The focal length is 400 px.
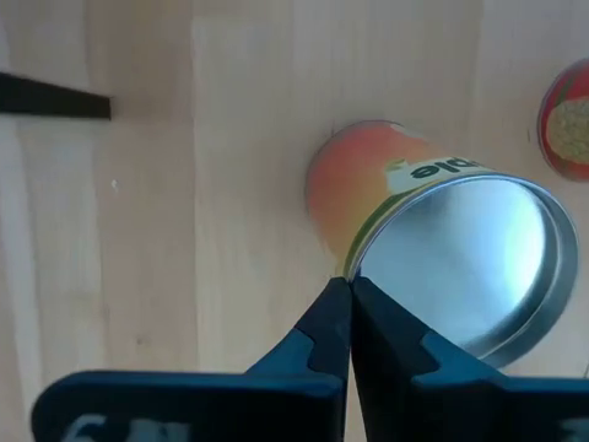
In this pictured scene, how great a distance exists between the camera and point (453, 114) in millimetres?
202

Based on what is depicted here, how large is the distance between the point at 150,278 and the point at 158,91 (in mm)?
94

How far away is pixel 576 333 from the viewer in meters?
0.234

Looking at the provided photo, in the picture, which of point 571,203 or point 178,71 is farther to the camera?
point 571,203

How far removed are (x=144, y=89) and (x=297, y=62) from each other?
2.92 inches

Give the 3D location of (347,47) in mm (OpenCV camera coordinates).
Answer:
(26, -84, 192)

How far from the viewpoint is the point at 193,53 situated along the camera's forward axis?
18.9 cm

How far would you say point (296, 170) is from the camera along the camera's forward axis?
20.3 cm

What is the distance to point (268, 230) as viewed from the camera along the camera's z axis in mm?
209

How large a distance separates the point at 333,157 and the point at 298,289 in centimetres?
7.9

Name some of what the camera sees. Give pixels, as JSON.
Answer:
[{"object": "orange-labelled can", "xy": [404, 209]}]

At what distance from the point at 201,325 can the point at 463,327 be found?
0.142 metres

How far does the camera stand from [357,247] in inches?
4.18

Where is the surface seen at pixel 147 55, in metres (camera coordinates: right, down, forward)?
(-0.068, -0.077, 0.188)

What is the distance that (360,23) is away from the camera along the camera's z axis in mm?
190

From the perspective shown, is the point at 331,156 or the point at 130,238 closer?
the point at 331,156

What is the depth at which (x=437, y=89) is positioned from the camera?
19.9 cm

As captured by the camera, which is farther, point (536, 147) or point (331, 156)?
point (536, 147)
